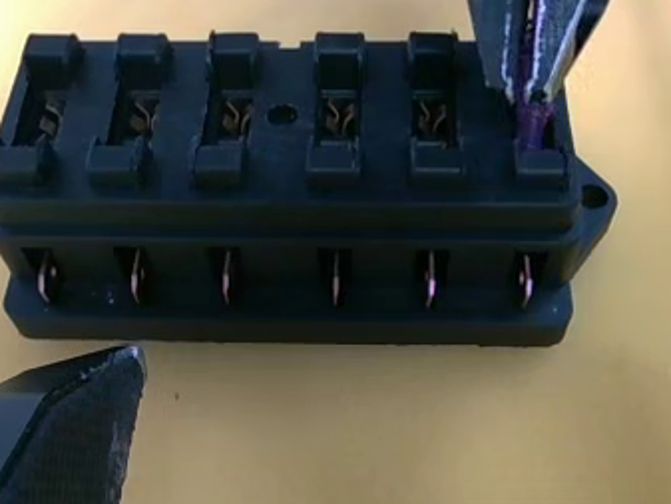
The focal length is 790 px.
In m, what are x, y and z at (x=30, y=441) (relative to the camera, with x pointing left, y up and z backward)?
(0.027, -0.017, -0.069)

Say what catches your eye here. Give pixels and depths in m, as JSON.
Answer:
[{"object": "purple fuse", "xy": [534, 128], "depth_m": 0.110}]

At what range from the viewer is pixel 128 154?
113 mm

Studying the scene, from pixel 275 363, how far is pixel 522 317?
0.131 ft

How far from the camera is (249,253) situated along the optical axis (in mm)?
119

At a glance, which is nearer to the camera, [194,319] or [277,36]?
[194,319]

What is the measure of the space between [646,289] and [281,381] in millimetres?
63

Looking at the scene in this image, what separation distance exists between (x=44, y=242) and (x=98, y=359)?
0.113ft

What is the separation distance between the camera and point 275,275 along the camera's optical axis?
0.122 metres

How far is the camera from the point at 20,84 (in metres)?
0.125

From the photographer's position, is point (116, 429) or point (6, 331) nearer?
point (116, 429)

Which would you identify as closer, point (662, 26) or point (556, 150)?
point (556, 150)

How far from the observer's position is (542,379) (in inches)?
4.90

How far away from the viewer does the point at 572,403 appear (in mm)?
122

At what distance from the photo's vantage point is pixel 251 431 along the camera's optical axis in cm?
12.2

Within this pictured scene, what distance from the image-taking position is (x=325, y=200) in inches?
4.40

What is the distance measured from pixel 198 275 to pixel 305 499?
1.49 inches

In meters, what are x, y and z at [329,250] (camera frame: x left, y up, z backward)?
(0.001, 0.000, -0.117)
